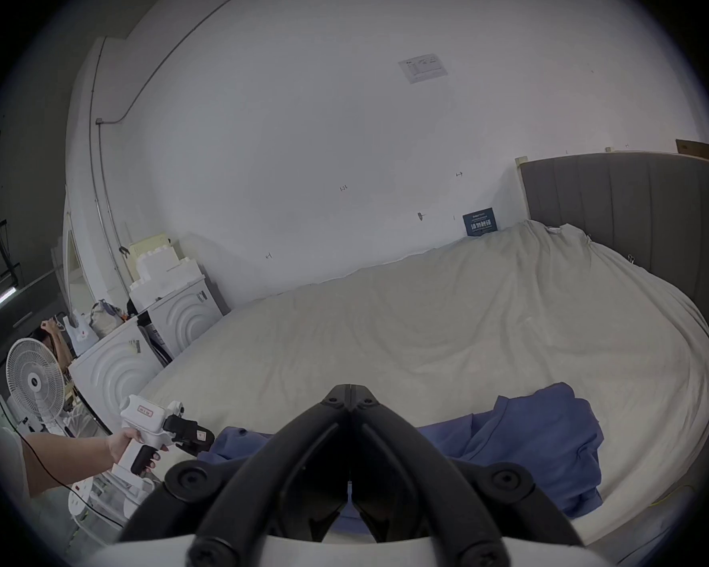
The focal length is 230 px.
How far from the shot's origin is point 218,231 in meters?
1.442

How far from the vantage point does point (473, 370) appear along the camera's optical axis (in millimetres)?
349

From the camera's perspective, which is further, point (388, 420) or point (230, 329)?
point (230, 329)

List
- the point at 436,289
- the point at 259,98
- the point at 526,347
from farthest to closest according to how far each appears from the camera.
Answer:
the point at 259,98 > the point at 436,289 > the point at 526,347

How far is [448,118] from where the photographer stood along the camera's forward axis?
905 mm

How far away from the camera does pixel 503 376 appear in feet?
1.013

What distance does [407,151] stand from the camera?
3.362 ft

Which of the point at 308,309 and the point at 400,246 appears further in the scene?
the point at 400,246

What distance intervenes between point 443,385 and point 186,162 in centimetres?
205.1

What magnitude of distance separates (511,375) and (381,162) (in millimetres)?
1110

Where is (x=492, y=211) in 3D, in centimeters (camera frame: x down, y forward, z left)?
(-38.9, 103.5, -74.1)

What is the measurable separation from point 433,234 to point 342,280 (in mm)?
548

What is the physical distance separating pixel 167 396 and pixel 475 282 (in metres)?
1.187

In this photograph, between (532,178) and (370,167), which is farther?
(370,167)

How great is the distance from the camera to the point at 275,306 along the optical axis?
1.158 m

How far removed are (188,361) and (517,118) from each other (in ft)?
6.952

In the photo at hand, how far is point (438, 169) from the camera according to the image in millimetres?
1027

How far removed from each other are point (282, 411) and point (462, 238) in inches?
44.12

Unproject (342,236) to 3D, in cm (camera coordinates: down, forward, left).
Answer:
(-26.7, 127.2, 7.0)

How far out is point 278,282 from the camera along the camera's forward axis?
1.483 m

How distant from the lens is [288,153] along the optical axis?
114.3 cm

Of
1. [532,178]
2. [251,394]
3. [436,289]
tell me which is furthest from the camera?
[532,178]

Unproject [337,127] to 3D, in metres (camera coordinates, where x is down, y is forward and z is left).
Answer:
(-0.845, 1.041, 0.091)
